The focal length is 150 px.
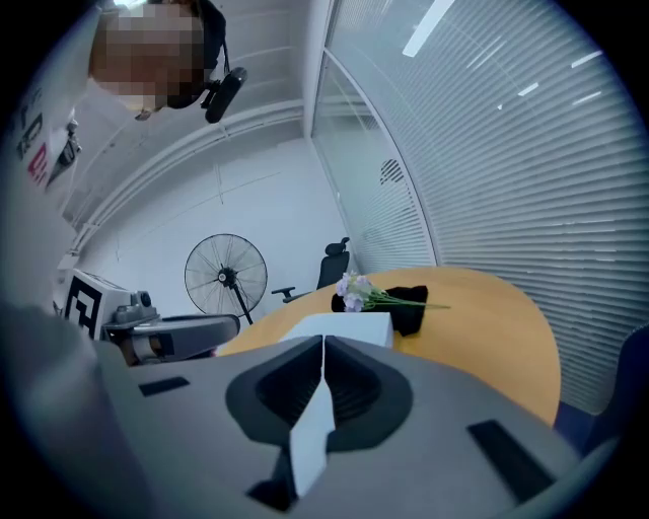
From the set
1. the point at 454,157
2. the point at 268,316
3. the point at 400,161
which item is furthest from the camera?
the point at 268,316

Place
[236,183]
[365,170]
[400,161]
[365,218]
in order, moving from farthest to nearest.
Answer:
[236,183]
[365,218]
[365,170]
[400,161]

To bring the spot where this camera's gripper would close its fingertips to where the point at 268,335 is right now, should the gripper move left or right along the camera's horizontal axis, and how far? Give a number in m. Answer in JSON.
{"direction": "left", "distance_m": 0.224}

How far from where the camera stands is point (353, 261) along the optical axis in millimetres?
1773

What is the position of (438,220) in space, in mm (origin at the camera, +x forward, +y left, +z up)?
(573, -480, 174)

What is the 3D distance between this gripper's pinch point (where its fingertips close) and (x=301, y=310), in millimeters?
619

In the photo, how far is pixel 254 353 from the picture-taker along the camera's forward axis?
2.89 inches

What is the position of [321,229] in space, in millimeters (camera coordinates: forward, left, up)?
(1828, 82, 372)

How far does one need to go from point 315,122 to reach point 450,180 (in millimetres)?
1631

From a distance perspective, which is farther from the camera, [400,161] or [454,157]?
[400,161]

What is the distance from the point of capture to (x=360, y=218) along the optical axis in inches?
51.28

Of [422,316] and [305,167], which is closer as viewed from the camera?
[422,316]

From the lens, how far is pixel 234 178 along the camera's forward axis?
1.711m

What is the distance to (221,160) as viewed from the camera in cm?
167.5

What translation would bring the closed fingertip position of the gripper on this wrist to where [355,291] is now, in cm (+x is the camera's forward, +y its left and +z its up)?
(30.6, -8.1, -3.4)

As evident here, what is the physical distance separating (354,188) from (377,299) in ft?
3.481

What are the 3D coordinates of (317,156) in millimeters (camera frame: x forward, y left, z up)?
(1673, 134, 1282)

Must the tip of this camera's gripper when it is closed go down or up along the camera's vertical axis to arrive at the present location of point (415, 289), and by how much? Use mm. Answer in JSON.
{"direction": "down", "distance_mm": 38}

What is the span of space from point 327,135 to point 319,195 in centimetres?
71.0

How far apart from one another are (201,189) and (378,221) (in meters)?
2.310

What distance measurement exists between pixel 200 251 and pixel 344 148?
5.007ft

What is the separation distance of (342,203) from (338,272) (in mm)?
774

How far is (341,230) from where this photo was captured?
1.830 meters

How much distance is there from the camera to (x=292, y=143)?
1.813 m

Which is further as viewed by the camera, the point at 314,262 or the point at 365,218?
the point at 314,262

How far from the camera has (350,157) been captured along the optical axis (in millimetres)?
1053

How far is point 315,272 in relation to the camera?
6.006ft
